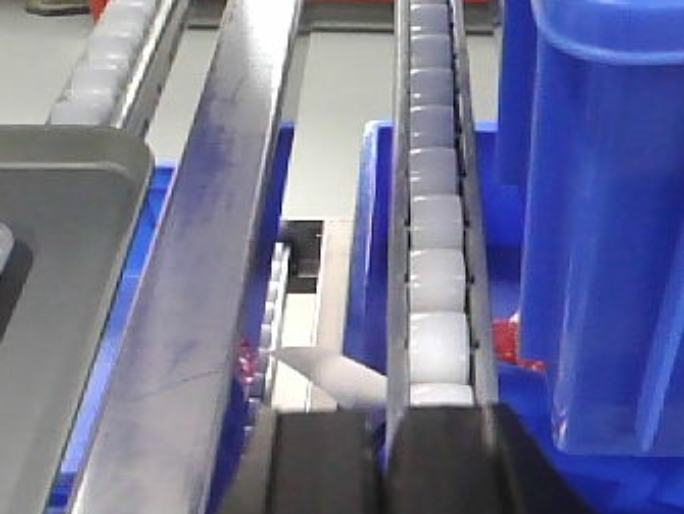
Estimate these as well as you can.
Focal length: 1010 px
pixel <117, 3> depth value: 57.7 cm
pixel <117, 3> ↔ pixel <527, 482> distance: 53.4 cm
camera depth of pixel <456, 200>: 44.2 cm
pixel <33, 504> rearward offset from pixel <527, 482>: 21.0 cm
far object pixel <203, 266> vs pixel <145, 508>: pixel <203, 266>
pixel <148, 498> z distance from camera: 29.7 cm
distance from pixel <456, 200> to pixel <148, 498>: 20.3 cm
